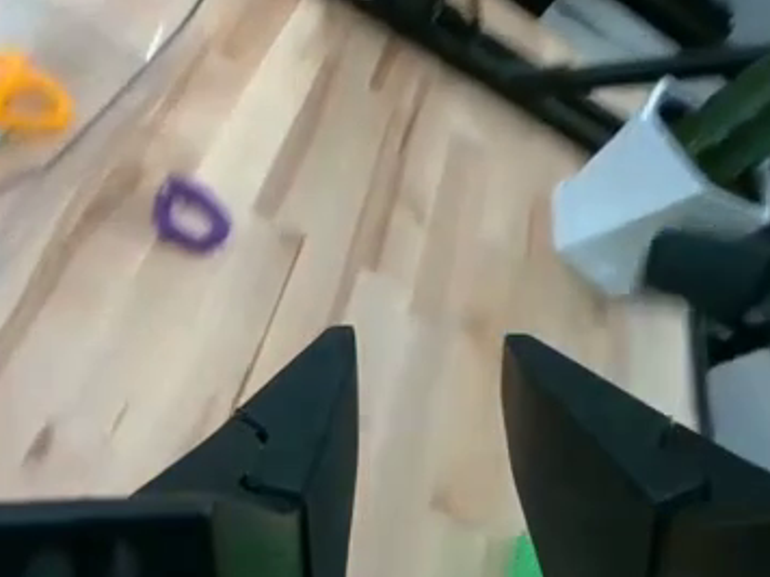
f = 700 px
Hey, quick question: would the purple keychain at column 184, row 193 be narrow enough for the gripper if the fingers open to 100 mm?
1. No 2. Yes
2.
left or right: which way should the purple keychain at column 184, row 193 move to be centred horizontally in the shot?
1. left 2. right
2.
